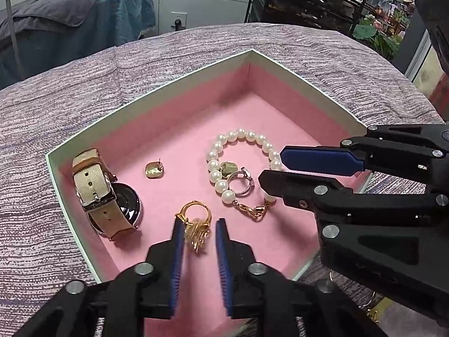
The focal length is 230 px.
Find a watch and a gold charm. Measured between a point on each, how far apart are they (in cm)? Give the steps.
Watch: at (111, 204), depth ≈ 11.0 cm
Gold charm: at (197, 228), depth ≈ 14.7 cm
Offset across the image ≈ 5.0 cm
Depth offset = 14.7 − 11.0 = 3.7 cm
Distance = √(offset across the image² + depth offset²) = √(5.0² + 3.7²) = 6.2 cm
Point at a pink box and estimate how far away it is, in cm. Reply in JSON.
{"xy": [175, 123], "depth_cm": 19.1}
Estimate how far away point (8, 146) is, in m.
0.182
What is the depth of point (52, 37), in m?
0.498
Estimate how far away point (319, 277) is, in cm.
12.6
